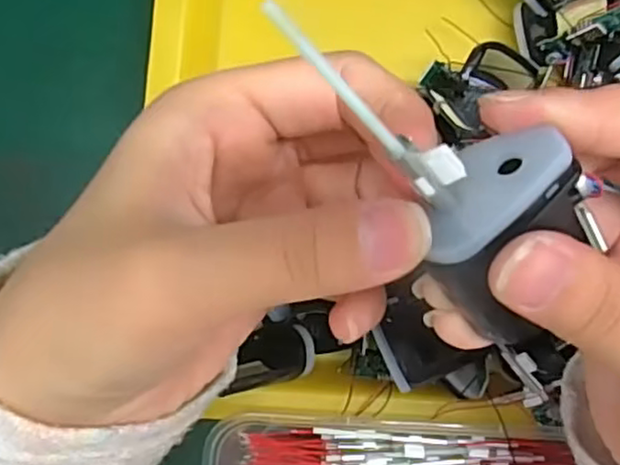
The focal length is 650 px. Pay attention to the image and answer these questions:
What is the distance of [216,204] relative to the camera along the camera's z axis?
0.16 meters

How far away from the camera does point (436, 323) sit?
0.488ft

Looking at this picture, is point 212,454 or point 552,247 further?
point 212,454

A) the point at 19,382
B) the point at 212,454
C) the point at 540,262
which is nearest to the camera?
the point at 540,262

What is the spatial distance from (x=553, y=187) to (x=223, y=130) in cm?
7.1

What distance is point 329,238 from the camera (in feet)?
0.41

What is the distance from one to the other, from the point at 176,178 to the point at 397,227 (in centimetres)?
5.0

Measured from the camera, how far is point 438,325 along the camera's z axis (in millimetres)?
148

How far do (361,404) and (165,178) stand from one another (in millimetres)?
164

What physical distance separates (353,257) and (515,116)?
4.1cm

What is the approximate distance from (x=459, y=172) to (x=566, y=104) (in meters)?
0.03

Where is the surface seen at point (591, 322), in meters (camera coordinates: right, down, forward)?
(0.054, 0.017, 0.120)

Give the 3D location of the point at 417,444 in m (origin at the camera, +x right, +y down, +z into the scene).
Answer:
(0.045, 0.087, 0.264)

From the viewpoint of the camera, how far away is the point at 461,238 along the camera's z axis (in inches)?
4.75

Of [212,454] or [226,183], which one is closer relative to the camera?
[226,183]

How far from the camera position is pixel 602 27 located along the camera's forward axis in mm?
273

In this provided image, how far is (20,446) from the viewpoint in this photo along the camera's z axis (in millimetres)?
150

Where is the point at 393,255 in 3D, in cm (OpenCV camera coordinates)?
(1.6, 0.4, 12.4)

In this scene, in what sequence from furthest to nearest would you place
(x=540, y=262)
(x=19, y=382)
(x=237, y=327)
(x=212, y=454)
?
(x=212, y=454), (x=237, y=327), (x=19, y=382), (x=540, y=262)

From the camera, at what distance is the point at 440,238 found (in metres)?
0.12

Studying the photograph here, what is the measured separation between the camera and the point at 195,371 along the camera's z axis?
6.73 inches

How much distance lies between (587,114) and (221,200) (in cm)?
8.4
